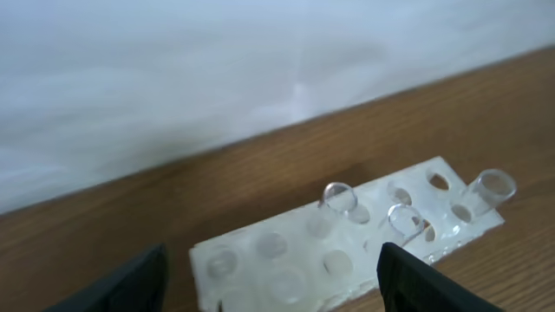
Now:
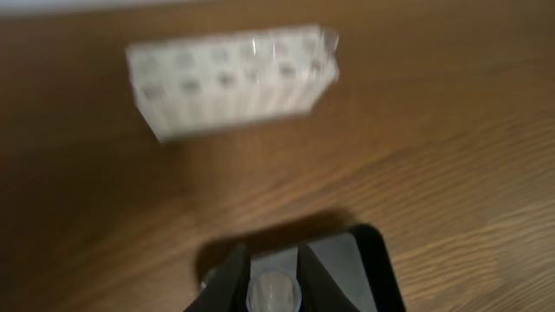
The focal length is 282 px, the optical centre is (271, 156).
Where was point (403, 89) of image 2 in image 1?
[549, 198]
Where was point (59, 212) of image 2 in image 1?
out of view
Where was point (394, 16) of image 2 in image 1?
[484, 111]
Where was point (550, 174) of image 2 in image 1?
out of view
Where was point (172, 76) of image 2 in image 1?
[256, 277]
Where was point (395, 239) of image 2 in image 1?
out of view
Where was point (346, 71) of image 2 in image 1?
hidden
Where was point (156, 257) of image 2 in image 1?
out of view
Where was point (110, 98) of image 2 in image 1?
[169, 290]
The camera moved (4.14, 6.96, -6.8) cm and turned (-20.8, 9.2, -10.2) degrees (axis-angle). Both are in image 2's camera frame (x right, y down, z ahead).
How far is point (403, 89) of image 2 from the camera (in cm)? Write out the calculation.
Same point in image 1: (549, 198)
Lens distortion: small
Without the rotation = (549, 198) rotated by (20.8, -9.2, 10.2) degrees = (467, 135)
Shift in x = 467 - 403 = 64 px
Pixels from centre = 467 - 271 = 196 px
Depth = (focal length × move right - pixels from centre × move ahead) / shift = (282 × 4.14 - 196 × (-6.8)) / 64 = (1167.48 - (-1332.8)) / 64 = 2500.28 / 64 = 39.1 cm
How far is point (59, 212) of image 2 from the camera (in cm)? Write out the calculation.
Same point in image 1: out of view, so can't triangulate
Depth ≈ 26.9 cm
